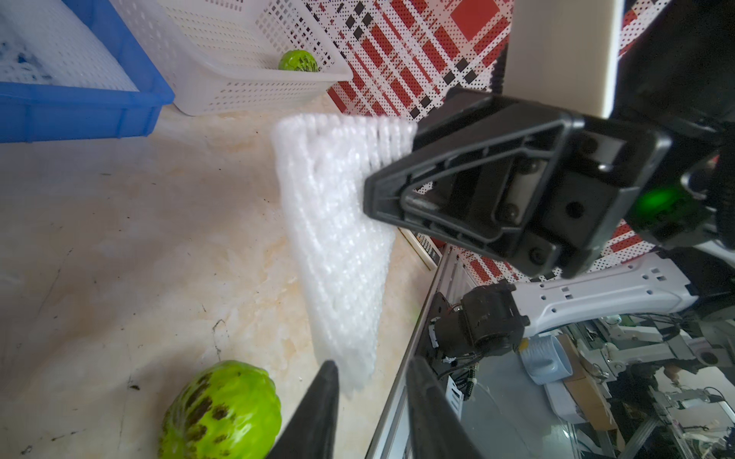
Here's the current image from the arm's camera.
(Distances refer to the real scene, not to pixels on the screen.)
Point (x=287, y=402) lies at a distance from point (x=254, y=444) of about 9.4 centimetres.
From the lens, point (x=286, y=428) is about 6.4 centimetres away.
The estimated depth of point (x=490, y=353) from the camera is 36.0 centimetres.
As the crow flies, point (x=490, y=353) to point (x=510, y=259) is 29.6 centimetres.
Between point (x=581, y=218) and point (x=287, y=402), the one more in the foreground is point (x=581, y=218).
